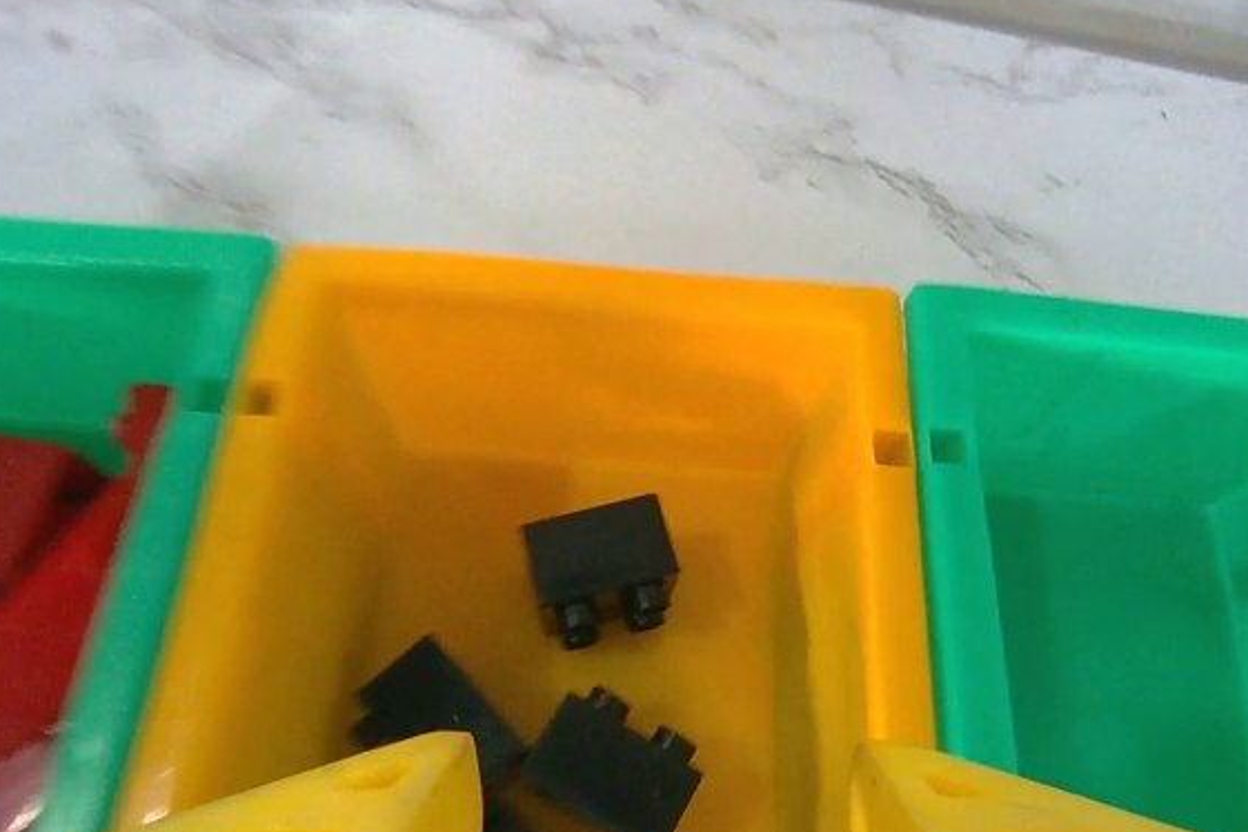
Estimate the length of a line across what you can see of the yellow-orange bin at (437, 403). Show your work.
Real size: about 12.3 cm
Edges: (213, 483), (928, 685)
Size in pixels = sqrt((928 - 213)^2 + (685 - 483)^2) = 743 px
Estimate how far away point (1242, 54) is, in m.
0.33
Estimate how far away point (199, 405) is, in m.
0.15
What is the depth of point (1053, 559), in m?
0.23
